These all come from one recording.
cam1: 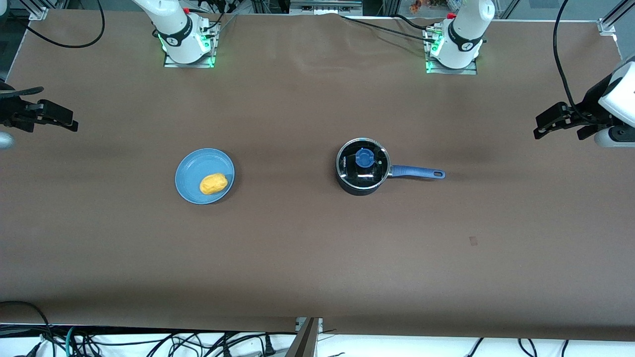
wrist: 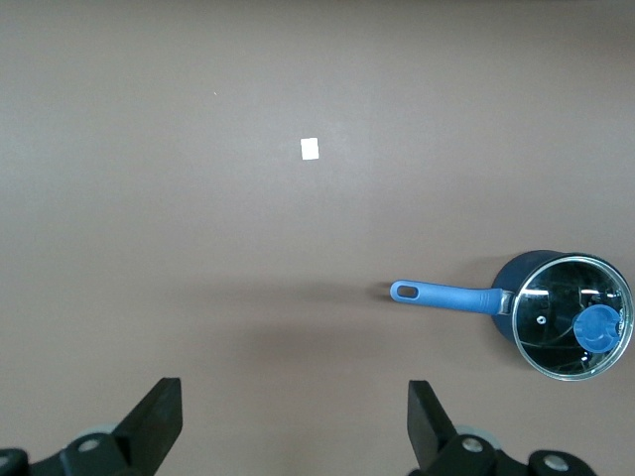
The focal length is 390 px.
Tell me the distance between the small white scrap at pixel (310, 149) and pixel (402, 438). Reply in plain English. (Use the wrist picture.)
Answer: approx 0.485 meters
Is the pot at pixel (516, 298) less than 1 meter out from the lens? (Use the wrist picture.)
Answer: yes
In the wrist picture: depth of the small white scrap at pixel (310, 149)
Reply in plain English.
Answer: The camera is 0.574 meters from the small white scrap at pixel (310, 149).
